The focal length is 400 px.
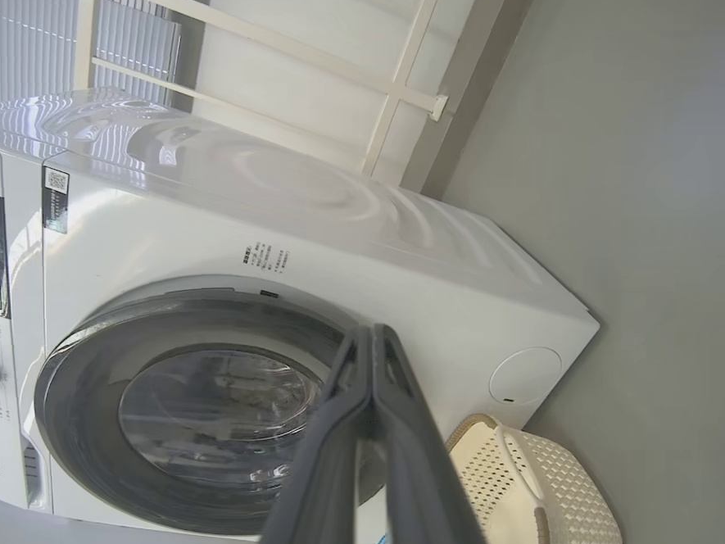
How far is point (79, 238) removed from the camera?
15.73 inches

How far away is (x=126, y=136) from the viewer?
0.489 meters

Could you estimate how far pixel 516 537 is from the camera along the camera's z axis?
59.9 cm

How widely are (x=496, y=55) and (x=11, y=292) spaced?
108.5cm

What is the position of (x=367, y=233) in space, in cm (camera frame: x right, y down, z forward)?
(0.7, -4.6, 49.1)

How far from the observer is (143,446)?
541 mm

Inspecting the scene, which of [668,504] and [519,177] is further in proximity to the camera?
[519,177]

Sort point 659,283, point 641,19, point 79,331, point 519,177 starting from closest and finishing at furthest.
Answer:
1. point 79,331
2. point 659,283
3. point 641,19
4. point 519,177

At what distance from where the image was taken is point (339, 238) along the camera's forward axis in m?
0.451

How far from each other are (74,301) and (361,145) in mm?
833

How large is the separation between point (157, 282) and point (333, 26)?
0.868 meters

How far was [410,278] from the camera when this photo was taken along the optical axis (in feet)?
1.486

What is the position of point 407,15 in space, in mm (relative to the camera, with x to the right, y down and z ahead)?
(116, -655, 1014)

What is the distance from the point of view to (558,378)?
55.3 cm

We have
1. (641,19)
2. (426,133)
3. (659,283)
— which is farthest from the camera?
(426,133)

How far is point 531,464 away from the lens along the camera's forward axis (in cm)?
44.0

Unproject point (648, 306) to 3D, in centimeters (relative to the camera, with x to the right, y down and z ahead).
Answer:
(35.5, 4.4, 49.2)

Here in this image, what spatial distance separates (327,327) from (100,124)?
1.265ft

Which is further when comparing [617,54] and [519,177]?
[519,177]

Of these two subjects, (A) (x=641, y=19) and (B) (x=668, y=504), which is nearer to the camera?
(B) (x=668, y=504)

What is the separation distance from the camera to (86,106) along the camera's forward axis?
0.519 metres

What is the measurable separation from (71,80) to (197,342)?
3.064 feet

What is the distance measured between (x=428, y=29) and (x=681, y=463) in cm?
108.9
